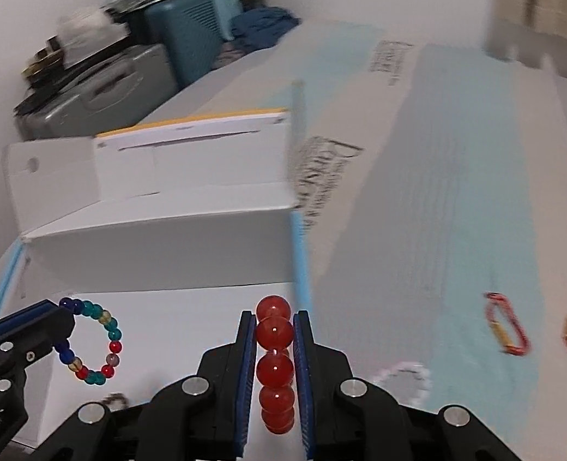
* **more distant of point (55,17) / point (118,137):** Point (55,17).
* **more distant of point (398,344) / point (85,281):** Point (85,281).
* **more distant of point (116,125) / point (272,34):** Point (272,34).
